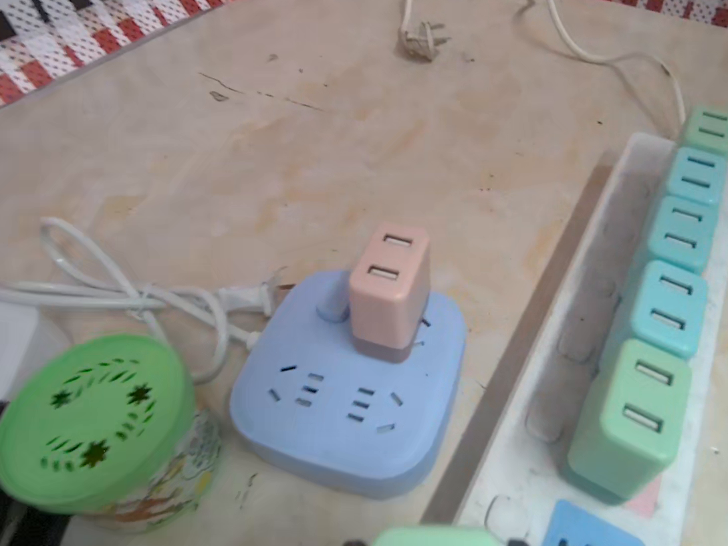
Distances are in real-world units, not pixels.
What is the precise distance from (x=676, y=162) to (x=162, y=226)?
321 millimetres

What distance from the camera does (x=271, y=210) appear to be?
338 mm

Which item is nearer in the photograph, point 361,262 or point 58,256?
point 361,262

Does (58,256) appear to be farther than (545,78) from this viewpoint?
No

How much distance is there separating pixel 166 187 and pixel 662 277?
339 mm

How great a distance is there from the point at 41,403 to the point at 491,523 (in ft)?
0.597

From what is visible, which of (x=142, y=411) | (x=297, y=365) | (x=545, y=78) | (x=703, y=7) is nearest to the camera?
(x=142, y=411)

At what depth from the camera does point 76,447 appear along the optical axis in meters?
0.185

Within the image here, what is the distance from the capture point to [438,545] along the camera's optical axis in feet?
0.245

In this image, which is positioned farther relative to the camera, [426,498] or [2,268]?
[2,268]

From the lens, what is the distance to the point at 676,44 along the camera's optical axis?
16.95 inches

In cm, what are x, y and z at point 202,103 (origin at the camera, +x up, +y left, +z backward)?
(13.8, 13.7, -44.3)

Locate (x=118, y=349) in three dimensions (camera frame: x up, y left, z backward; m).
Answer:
(-0.032, 0.102, -0.211)

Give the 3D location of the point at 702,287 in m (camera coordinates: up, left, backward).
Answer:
(-0.005, -0.134, -0.159)

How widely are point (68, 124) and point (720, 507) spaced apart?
20.88 inches

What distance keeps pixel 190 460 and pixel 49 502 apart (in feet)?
0.150

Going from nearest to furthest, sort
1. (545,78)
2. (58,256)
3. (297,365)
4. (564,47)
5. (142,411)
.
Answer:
(142,411)
(297,365)
(58,256)
(545,78)
(564,47)

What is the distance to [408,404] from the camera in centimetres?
19.5

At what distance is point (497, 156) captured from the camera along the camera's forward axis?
34.8cm

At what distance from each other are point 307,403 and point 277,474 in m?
0.040

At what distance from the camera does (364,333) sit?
0.649 ft

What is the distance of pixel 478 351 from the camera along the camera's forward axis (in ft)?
0.788

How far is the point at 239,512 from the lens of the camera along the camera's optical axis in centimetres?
20.6
